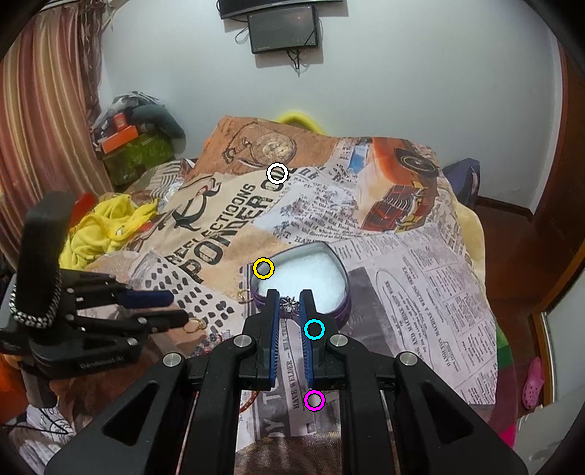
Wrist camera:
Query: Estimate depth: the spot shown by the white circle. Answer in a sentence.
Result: The distance from the camera to the spot shown by the white circle is 412 mm.
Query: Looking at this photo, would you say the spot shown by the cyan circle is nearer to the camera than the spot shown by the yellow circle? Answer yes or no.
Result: yes
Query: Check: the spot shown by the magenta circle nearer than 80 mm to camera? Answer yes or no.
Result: no
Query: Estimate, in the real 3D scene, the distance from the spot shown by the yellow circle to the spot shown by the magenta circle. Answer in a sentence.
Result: The distance from the spot shown by the yellow circle to the spot shown by the magenta circle is 144 mm.
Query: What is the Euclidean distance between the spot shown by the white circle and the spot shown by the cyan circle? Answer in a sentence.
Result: The real-world distance between the spot shown by the white circle and the spot shown by the cyan circle is approximately 366 mm.
